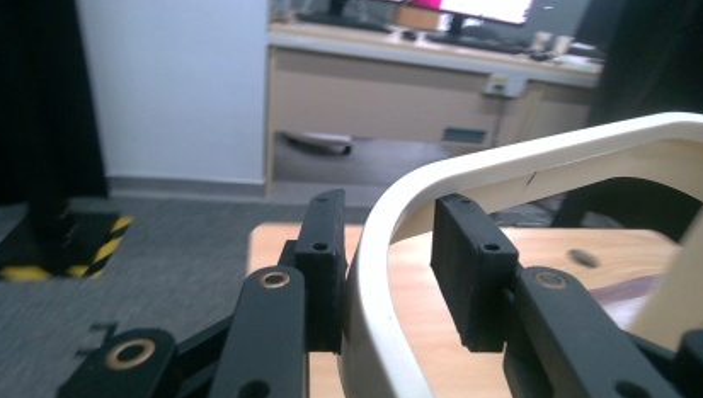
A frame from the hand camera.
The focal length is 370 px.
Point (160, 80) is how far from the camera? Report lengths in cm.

134.4 cm.

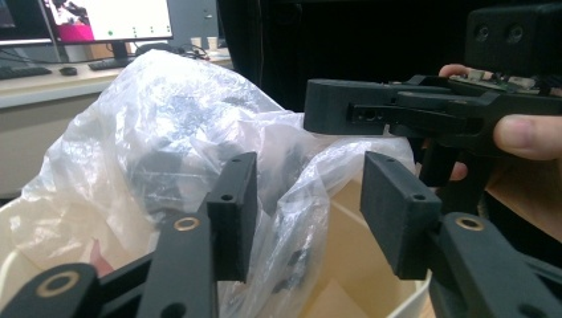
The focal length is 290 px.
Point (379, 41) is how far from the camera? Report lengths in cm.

114.8 cm.

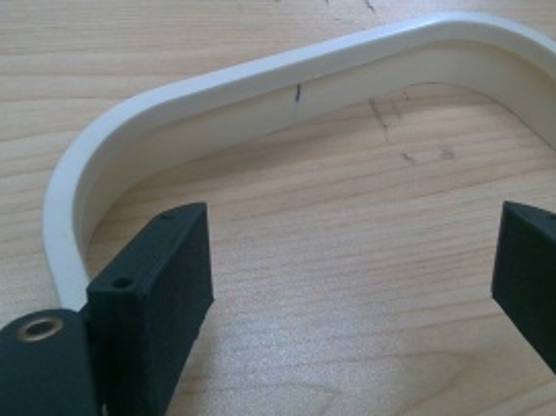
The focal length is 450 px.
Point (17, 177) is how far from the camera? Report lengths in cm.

14.0 cm.

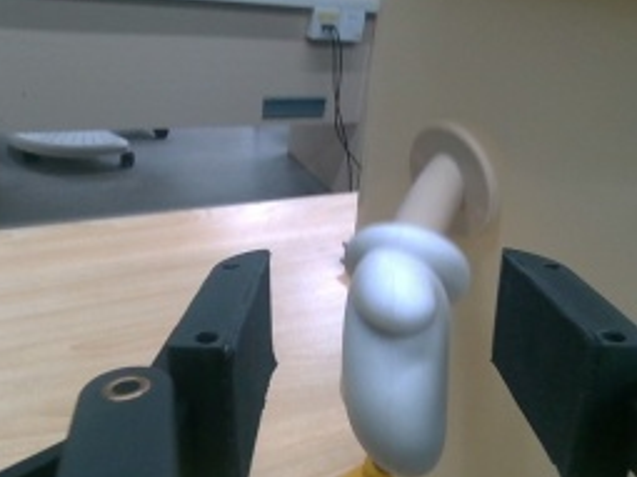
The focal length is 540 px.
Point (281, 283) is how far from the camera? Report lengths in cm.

46.8 cm.

